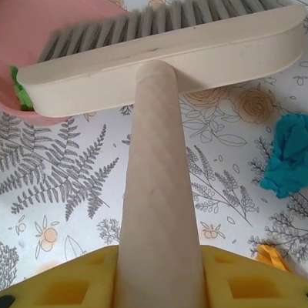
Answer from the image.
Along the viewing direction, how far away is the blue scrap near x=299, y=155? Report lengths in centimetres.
19.7 cm
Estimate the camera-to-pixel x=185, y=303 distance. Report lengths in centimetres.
6.6 cm
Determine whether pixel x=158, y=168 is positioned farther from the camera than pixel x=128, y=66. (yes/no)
no
